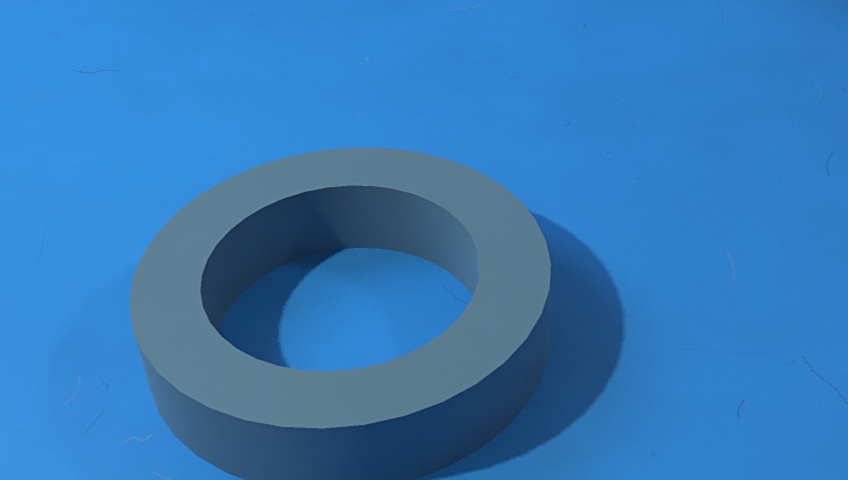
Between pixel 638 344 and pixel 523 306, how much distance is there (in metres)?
0.041

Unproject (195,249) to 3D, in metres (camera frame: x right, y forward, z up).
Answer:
(-0.064, 0.371, -0.003)

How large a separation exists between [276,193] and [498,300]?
0.081m

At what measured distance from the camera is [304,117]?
18.14 inches

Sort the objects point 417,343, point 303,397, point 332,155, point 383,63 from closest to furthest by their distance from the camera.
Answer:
point 303,397 → point 417,343 → point 332,155 → point 383,63

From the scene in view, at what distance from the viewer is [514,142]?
0.442 m

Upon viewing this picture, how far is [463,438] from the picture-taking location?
0.333m

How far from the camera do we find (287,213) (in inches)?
15.37

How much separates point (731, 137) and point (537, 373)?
0.130 metres

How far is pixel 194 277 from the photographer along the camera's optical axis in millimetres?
362

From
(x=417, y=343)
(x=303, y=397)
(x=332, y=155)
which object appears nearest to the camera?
(x=303, y=397)

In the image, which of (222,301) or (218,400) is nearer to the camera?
(218,400)

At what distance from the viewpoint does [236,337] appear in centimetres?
37.8

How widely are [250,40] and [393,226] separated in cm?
14.0

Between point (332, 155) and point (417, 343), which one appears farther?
point (332, 155)

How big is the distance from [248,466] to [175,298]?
5.2 cm

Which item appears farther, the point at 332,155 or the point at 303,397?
the point at 332,155

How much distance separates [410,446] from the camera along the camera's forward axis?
32.5 cm

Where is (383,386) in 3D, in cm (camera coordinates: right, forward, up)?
(-1.0, 32.6, -3.6)

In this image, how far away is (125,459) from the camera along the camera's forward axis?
1.131 feet

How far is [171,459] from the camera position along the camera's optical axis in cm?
34.4

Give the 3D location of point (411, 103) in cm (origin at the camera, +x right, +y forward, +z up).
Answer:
(-0.4, 46.3, 4.8)

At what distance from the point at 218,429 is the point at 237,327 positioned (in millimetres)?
57
